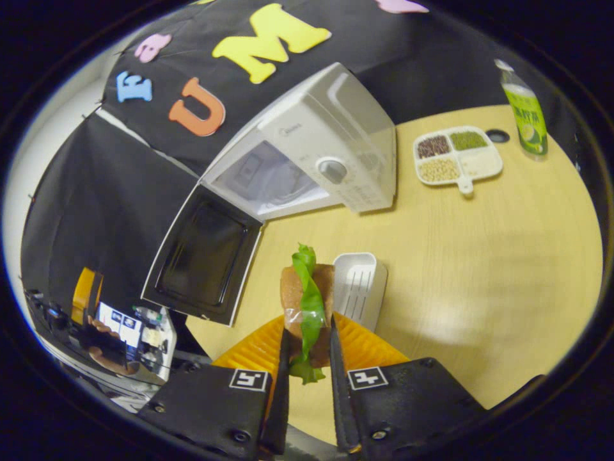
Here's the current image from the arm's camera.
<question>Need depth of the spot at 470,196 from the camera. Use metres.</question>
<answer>~0.230m.</answer>
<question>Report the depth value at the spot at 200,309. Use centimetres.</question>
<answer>~43.2cm.</answer>
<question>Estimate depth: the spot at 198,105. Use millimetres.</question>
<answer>~535mm.</answer>
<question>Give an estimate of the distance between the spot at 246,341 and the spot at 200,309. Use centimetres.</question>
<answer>~43.6cm.</answer>
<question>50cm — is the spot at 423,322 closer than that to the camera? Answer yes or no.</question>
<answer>Yes.</answer>
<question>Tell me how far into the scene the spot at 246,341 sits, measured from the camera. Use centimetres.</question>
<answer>~9.8cm.</answer>
